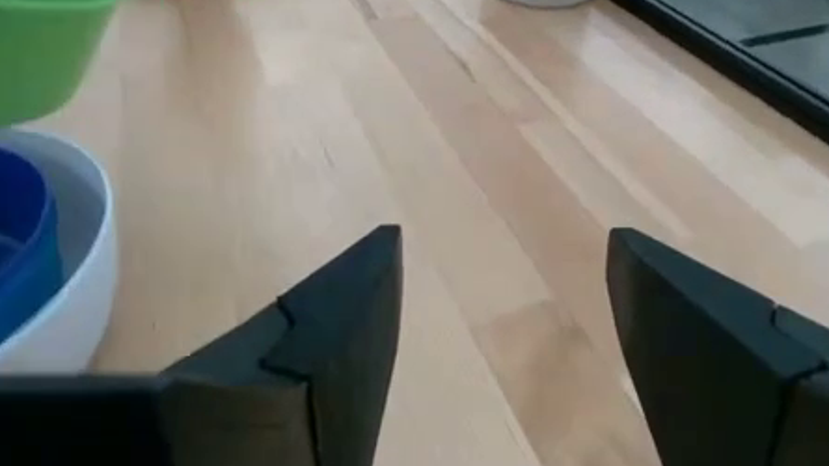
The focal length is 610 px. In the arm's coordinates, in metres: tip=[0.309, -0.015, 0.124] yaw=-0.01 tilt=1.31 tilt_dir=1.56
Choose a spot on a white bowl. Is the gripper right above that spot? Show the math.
White bowl: pixel (51, 347)
Where the gripper would land: below the image
Offset right in the image ≈ -0.139 m
Offset up in the image ≈ 0.043 m
Image right, in the arm's axes = (cos(yaw), sin(yaw)) = (cos(-0.01), sin(-0.01)) = (1.000, -0.010)
Image up, in the arm's axes = (-sin(yaw), cos(yaw)) = (0.010, 1.000)
Move = offset right × image right + offset up × image up = -0.139 × (1.000, -0.010) + 0.043 × (0.010, 1.000) = (-0.139, 0.044) m
Target = tip + move = (0.309, -0.015) + (-0.139, 0.044) = (0.170, 0.029) m
Length of the move = √((-0.139)² + 0.044²) = 0.146 m
Lined up (within 0.02 m)? 0.146 ≥ 0.02, so no
